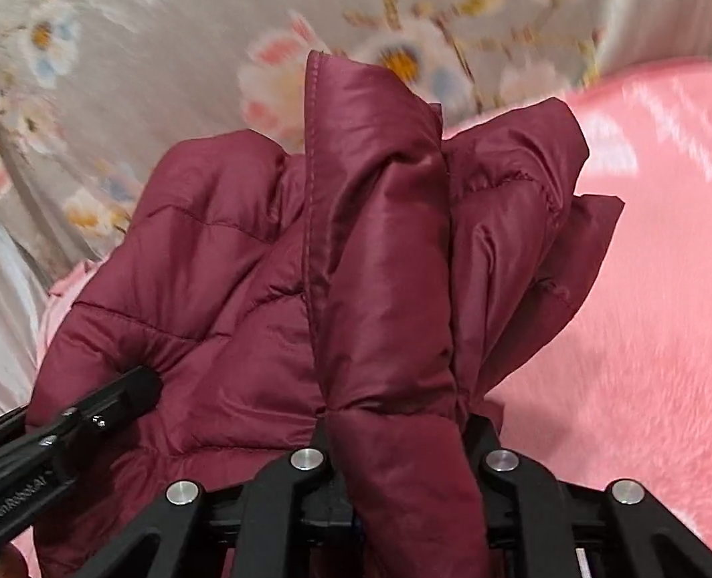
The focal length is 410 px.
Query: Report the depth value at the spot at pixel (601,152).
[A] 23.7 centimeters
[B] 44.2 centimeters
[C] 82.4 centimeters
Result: [B]
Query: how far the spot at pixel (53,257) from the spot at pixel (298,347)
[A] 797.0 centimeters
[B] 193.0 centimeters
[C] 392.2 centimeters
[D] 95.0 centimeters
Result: [D]
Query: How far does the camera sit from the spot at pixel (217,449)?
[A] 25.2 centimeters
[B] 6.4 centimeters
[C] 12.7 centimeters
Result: [C]
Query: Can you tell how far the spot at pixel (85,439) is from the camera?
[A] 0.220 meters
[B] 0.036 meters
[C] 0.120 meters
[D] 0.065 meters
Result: [C]
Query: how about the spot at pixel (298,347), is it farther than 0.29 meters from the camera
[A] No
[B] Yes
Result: [A]
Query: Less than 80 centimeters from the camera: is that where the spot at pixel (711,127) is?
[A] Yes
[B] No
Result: [A]
